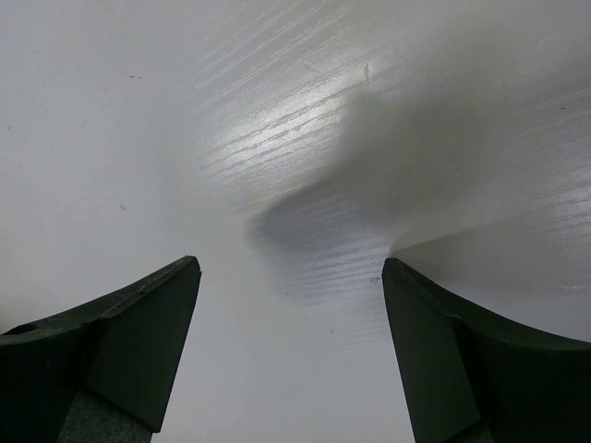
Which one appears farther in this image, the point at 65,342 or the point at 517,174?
the point at 517,174

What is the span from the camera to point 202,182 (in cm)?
17.0

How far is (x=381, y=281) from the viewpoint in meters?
0.154

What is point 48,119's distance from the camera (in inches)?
7.62

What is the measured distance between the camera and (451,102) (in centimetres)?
11.8

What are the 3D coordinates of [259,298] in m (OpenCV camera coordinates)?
(-0.023, 0.041, 0.186)

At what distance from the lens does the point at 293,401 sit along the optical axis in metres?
0.208

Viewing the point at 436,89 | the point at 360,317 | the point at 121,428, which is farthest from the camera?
the point at 360,317

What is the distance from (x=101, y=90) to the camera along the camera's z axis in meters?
0.172

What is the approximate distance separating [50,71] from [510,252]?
22.4 centimetres

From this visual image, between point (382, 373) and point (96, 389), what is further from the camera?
point (382, 373)

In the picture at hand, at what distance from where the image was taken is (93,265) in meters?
0.231

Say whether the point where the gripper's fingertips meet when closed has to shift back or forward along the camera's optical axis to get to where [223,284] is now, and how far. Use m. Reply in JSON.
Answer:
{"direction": "forward", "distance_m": 0.043}

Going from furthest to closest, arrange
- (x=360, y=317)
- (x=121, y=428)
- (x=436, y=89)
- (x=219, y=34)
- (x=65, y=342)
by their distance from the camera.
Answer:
(x=360, y=317), (x=219, y=34), (x=436, y=89), (x=121, y=428), (x=65, y=342)

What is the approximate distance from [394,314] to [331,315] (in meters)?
0.048

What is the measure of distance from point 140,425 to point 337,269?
93 millimetres

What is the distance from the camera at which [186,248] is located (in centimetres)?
19.2

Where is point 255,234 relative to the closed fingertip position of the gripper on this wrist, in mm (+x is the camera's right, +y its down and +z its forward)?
(-17, -12, 22)

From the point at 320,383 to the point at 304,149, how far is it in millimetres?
126

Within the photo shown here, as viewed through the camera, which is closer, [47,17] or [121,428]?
[121,428]

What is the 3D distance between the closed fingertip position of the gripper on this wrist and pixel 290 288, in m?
0.030

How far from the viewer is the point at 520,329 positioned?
7.7 centimetres

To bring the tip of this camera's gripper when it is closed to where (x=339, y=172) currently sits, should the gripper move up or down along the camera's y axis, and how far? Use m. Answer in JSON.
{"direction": "up", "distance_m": 0.037}

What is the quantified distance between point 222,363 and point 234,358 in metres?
0.012

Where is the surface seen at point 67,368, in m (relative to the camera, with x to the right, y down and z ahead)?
(-0.045, 0.029, 0.068)

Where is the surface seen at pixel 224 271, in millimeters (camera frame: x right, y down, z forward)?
(-41, 27, 188)

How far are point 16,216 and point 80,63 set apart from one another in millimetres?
136
